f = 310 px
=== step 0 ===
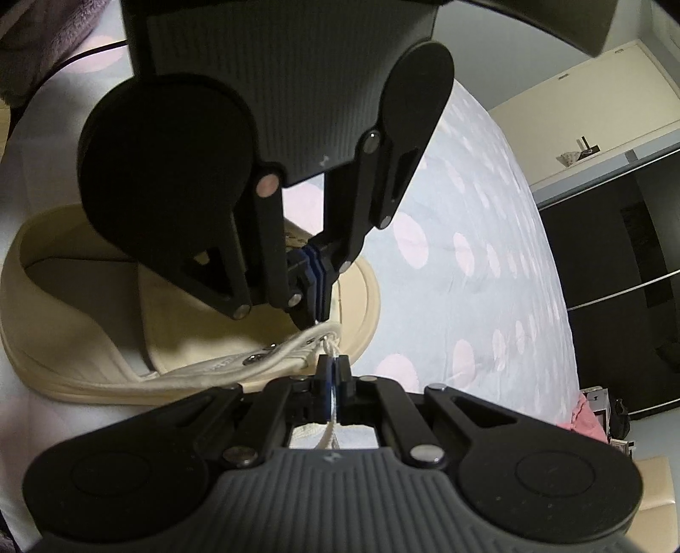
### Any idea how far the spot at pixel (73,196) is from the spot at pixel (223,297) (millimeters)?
167

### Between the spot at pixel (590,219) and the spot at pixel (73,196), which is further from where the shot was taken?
spot at pixel (590,219)

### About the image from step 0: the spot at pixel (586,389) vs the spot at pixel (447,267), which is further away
spot at pixel (586,389)

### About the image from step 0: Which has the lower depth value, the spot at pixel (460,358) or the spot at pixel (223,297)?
spot at pixel (223,297)

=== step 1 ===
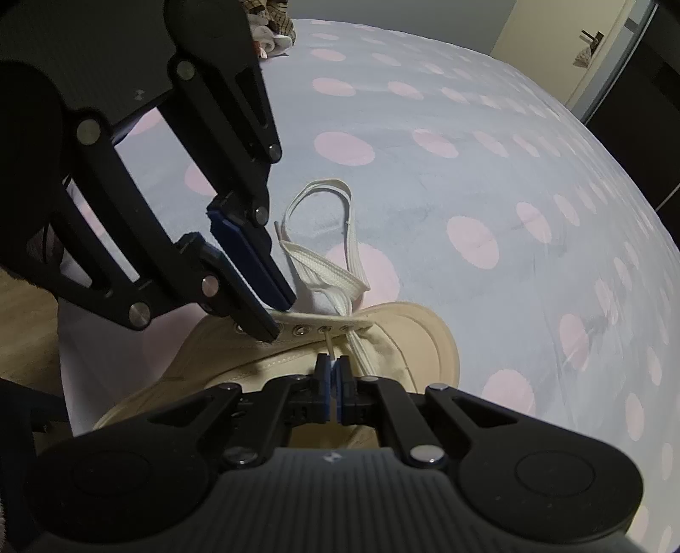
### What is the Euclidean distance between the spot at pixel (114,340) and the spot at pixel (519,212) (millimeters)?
470

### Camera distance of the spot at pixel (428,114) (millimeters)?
453

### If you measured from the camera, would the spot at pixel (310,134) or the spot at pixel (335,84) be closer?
spot at pixel (310,134)

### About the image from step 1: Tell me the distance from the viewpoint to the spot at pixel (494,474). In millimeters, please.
47

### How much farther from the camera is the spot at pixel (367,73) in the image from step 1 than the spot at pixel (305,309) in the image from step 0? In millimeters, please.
326

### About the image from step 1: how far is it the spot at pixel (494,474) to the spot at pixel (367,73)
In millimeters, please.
623

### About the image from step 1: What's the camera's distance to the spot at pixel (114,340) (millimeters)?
194

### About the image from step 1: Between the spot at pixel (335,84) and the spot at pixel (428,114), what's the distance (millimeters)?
159

